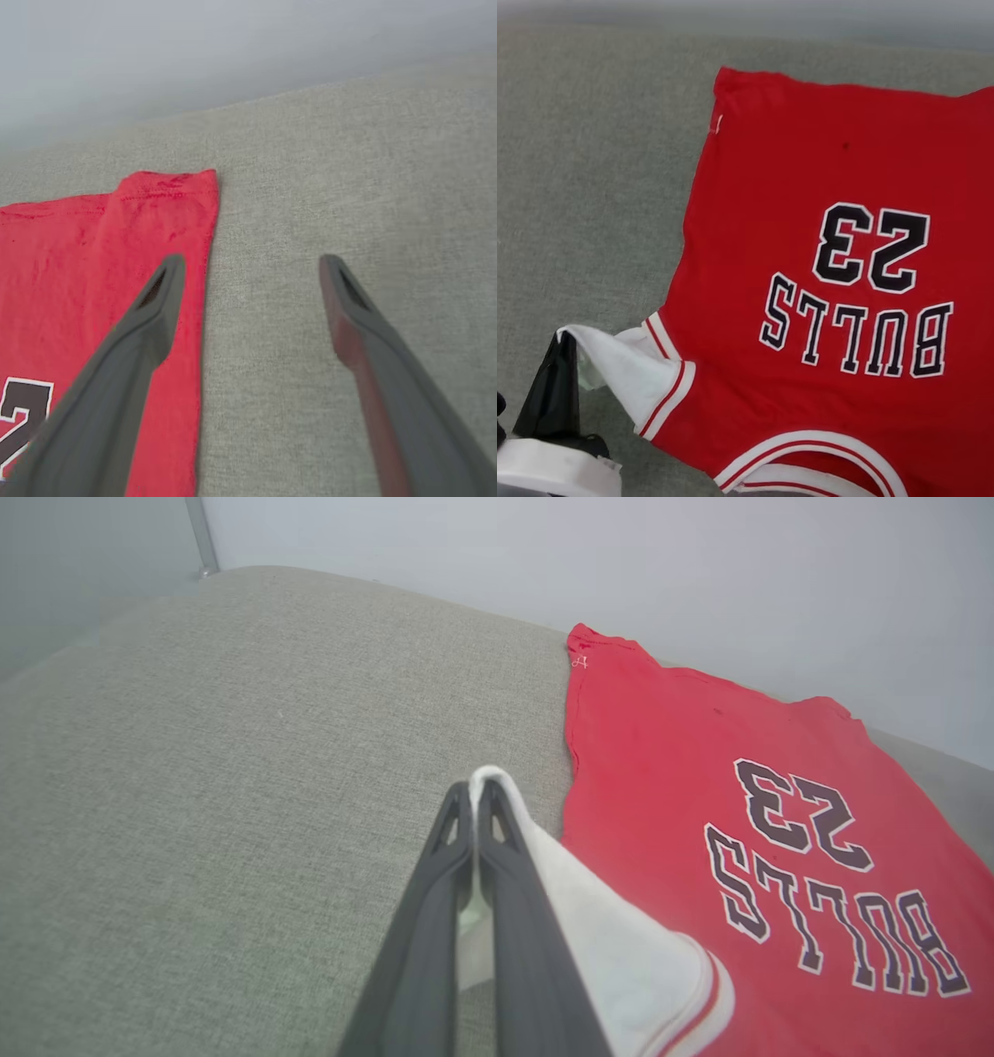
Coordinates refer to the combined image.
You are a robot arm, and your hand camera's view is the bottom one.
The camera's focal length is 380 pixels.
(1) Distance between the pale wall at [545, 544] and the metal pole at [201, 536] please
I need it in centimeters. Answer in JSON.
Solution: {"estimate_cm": 54.8}
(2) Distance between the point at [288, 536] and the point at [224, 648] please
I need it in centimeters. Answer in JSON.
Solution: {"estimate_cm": 42.5}
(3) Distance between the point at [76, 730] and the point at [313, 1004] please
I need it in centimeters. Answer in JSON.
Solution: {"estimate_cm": 21.3}
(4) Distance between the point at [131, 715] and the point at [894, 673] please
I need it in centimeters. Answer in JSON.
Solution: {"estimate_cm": 89.7}
